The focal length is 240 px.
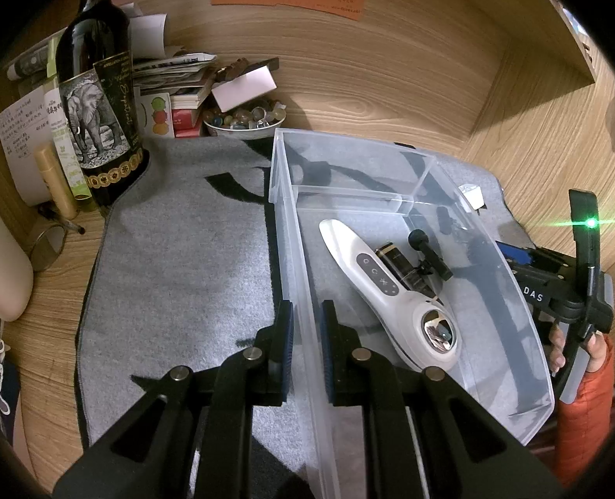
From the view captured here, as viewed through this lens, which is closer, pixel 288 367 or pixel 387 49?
pixel 288 367

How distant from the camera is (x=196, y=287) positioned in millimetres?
160

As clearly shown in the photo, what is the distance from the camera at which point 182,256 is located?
0.173 metres

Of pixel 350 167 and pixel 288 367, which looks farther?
pixel 350 167

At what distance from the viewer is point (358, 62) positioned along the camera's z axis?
0.908ft

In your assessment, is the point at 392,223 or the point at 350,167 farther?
the point at 392,223

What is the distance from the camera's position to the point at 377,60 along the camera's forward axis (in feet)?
0.905

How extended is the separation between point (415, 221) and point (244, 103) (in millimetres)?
243

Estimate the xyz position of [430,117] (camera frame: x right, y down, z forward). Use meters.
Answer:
(0.239, -0.257, 0.367)

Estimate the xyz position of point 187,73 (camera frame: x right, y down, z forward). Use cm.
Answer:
(-11.7, -17.0, 16.2)

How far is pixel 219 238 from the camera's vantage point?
190 millimetres

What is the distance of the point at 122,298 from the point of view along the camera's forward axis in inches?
5.49

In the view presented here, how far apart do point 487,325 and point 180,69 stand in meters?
0.363

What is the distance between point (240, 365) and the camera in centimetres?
7.1

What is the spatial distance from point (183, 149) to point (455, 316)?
0.321m

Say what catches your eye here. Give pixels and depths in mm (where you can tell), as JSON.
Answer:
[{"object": "clear plastic bin", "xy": [296, 268]}, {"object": "grey mat", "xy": [183, 261], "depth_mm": 170}, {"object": "dark tube", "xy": [401, 265], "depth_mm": 191}, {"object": "wine bottle", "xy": [99, 101]}]

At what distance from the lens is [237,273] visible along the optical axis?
0.174 meters

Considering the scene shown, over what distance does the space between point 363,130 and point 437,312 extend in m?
0.350
